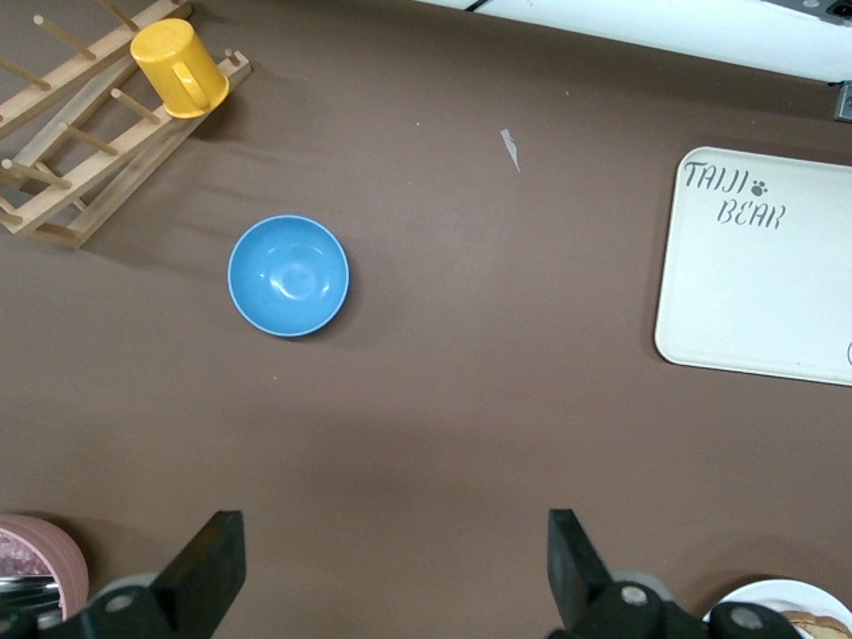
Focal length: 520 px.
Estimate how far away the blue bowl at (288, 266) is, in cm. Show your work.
True size ≈ 13.7 cm
Opposite edges: (288, 214), (288, 336)
Apparent size = 336 - 214 = 122 px
Depth = focal length · true size / apparent size = 520 · 13.7 / 122 = 58.4 cm
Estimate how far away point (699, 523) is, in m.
0.636
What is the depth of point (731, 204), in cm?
62.4
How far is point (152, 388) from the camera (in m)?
0.625
